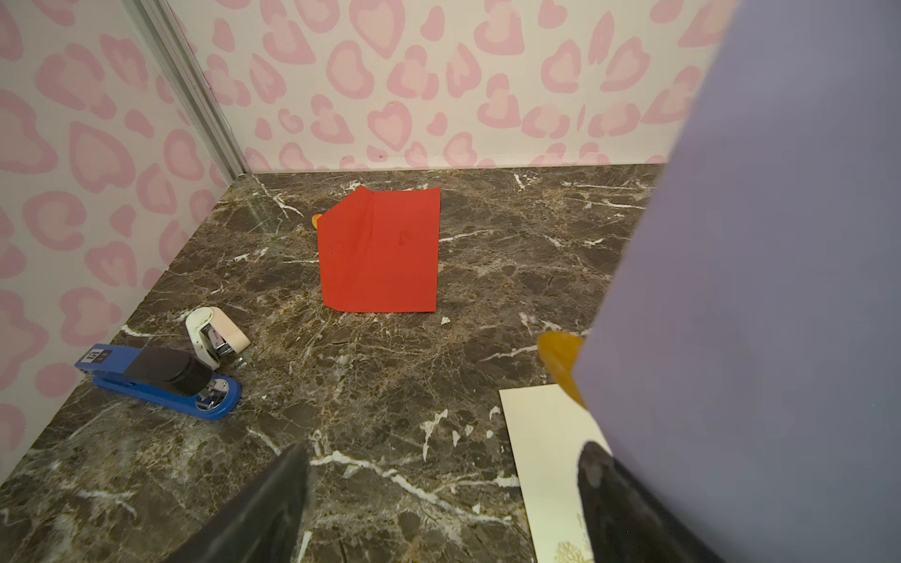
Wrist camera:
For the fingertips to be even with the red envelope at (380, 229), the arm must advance 35.0 cm.
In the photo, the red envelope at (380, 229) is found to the left of the gripper.
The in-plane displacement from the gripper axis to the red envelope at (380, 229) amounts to 8.2 cm to the left and 4.8 cm down.
